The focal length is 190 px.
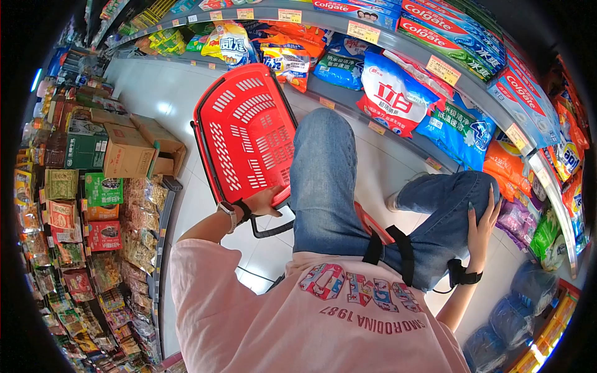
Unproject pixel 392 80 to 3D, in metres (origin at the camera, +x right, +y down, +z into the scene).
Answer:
(0.248, -0.322, 0.444)

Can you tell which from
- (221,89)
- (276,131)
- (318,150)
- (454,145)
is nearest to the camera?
(318,150)

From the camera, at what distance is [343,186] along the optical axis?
1.256 ft

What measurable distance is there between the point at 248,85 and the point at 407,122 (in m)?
0.554

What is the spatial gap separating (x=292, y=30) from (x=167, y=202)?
103.8 cm

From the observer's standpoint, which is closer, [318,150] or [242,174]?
[318,150]

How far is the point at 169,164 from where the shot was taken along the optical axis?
932mm

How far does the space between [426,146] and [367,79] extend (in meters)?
0.320

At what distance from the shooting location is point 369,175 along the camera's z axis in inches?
29.98

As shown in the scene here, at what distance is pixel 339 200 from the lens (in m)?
0.375

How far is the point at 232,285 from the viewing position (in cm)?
26.6

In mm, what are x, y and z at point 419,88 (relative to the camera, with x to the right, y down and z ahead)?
(298, -274, 387)

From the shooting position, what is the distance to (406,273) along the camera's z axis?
33.4 centimetres

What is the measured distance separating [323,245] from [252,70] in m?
0.544

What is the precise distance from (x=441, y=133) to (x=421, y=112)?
0.380 feet

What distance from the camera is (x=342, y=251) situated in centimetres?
38.0

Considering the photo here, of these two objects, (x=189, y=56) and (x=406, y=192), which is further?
(x=189, y=56)

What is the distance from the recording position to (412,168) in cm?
69.3

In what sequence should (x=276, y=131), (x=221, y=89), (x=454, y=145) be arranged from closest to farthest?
(x=454, y=145) → (x=221, y=89) → (x=276, y=131)

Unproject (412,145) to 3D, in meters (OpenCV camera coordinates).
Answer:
(0.393, -0.173, 0.618)

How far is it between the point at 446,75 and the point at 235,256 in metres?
0.527

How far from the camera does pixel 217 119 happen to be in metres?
0.605

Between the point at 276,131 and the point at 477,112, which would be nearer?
the point at 477,112
